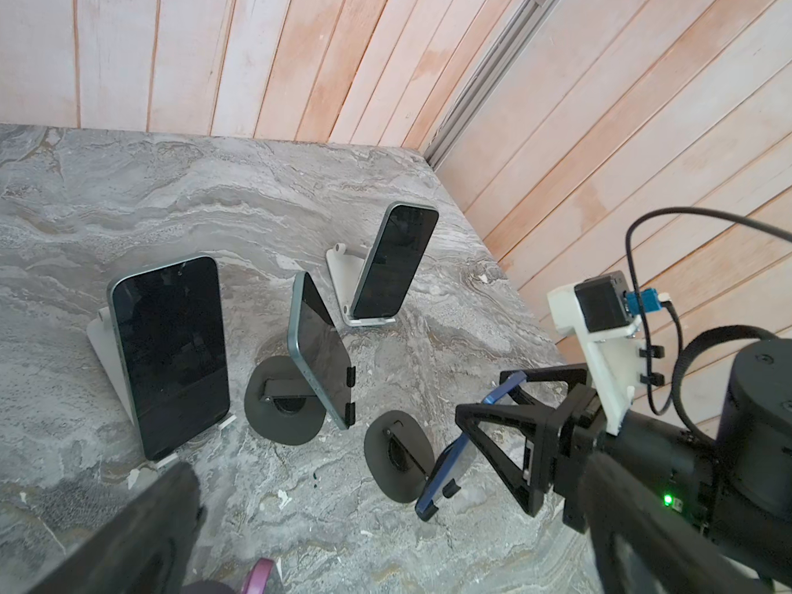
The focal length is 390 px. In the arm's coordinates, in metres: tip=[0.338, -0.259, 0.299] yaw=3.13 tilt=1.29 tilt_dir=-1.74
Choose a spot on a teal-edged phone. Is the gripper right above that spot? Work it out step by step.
Teal-edged phone: pixel (170, 357)
Going straight down, the gripper lands: below the picture
Offset right in the picture ≈ -0.070 m
Offset up in the picture ≈ 0.125 m
Picture right, in the arm's axes = (cos(yaw), sin(yaw)) = (cos(3.13), sin(3.13)) = (-1.000, 0.012)
Picture up, in the arm's axes = (-sin(yaw), cos(yaw)) = (-0.012, -1.000)
Move = offset right × picture right + offset up × picture up = -0.070 × (-1.000, 0.012) + 0.125 × (-0.012, -1.000) = (0.069, -0.126) m
New position = tip + move = (0.338, -0.259) + (0.069, -0.126) = (0.407, -0.385) m
Distance to move = √(0.069² + (-0.126)²) = 0.144 m
Lined up (within 0.02 m)? 0.144 ≥ 0.02, so no
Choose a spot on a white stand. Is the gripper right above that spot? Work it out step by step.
White stand: pixel (103, 349)
Going straight down, the gripper lands: below the picture
Offset right in the picture ≈ -0.125 m
Offset up in the picture ≈ 0.155 m
Picture right, in the arm's axes = (cos(yaw), sin(yaw)) = (cos(3.13), sin(3.13)) = (-1.000, 0.012)
Picture up, in the arm's axes = (-sin(yaw), cos(yaw)) = (-0.012, -1.000)
Move = offset right × picture right + offset up × picture up = -0.125 × (-1.000, 0.012) + 0.155 × (-0.012, -1.000) = (0.123, -0.157) m
New position = tip + move = (0.338, -0.259) + (0.123, -0.157) = (0.461, -0.416) m
Distance to move = √(0.123² + (-0.157)²) = 0.199 m
Lined up (within 0.02 m)? 0.199 ≥ 0.02, so no
